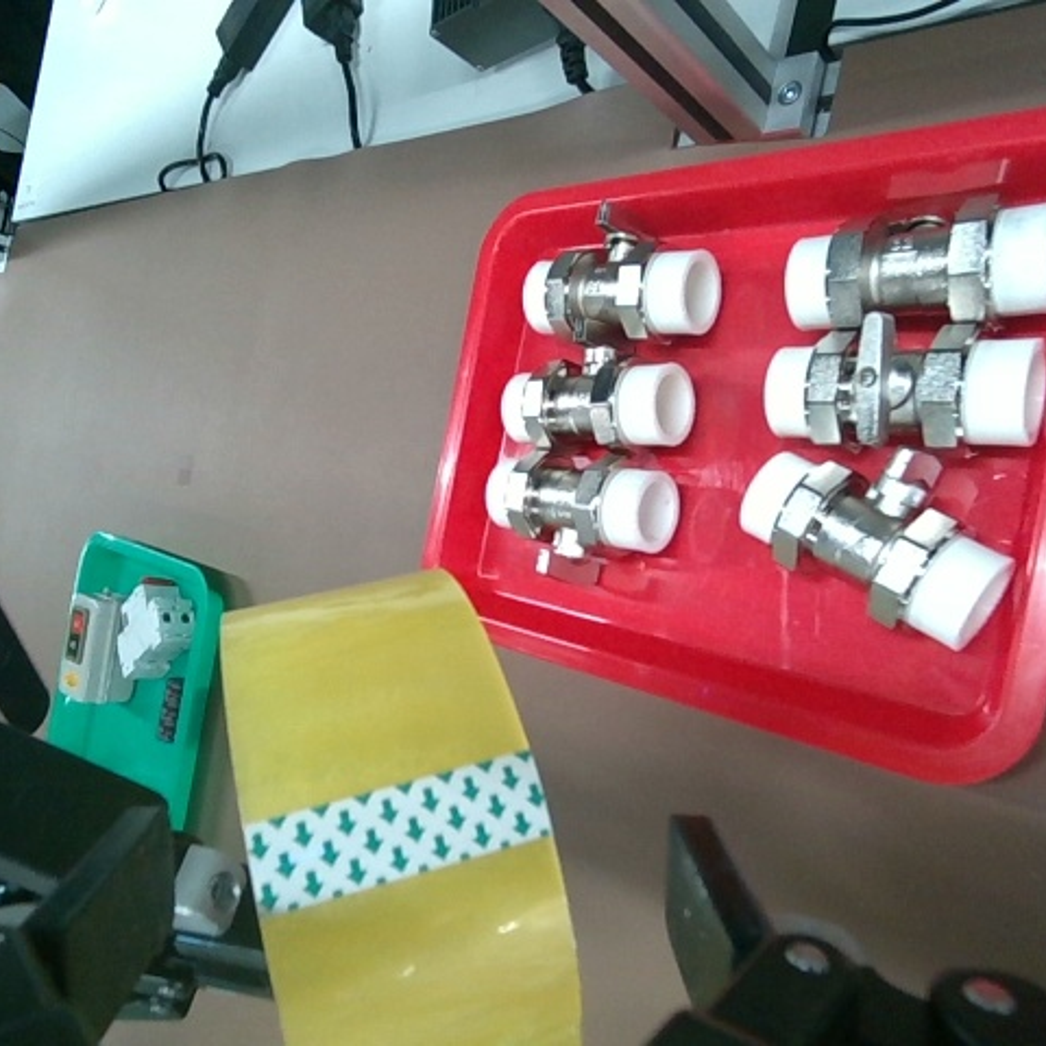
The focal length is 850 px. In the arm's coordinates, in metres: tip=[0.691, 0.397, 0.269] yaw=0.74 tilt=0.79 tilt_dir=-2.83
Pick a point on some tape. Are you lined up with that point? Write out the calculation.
Tape: at (408, 894)
Spot straight below the gripper: (429, 833)
Gap right in the picture ≈ 0.012 m, after correcting for the viewing angle (in raw pixels, the point is left of the landing spot)
Gap up in the picture ≈ -0.006 m
Picture right, in the arm's axes = (cos(yaw), sin(yaw)) = (cos(0.74), sin(0.74)) = (0.738, 0.674)
Picture up, in the arm's axes = (-sin(yaw), cos(yaw)) = (-0.674, 0.738)
Move = gap right × picture right + gap up × picture up = 0.012 × (0.738, 0.674) + (-0.006) × (-0.674, 0.738) = (0.013, 0.004) m
Target = tip + move = (0.691, 0.397) + (0.013, 0.004) = (0.704, 0.401) m
Length of the move = √(0.013² + 0.004²) = 0.014 m
Lined up (within 0.02 m)? 0.014 < 0.02, so yes
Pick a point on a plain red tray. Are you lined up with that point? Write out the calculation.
Plain red tray: at (704, 626)
Spot straight below the gripper: (429, 833)
Gap right in the picture ≈ -0.078 m, after correcting for the viewing angle (in raw pixels, the point is right of the landing spot)
Gap up in the picture ≈ 0.055 m
Picture right, in the arm's axes = (cos(yaw), sin(yaw)) = (cos(0.74), sin(0.74)) = (0.738, 0.674)
Picture up, in the arm's axes = (-sin(yaw), cos(yaw)) = (-0.674, 0.738)
Move = gap right × picture right + gap up × picture up = -0.078 × (0.738, 0.674) + 0.055 × (-0.674, 0.738) = (-0.095, -0.012) m
Target = tip + move = (0.691, 0.397) + (-0.095, -0.012) = (0.596, 0.385) m
Length of the move = √((-0.095)² + (-0.012)²) = 0.096 m
Lined up (within 0.02 m)? 0.096 ≥ 0.02, so no
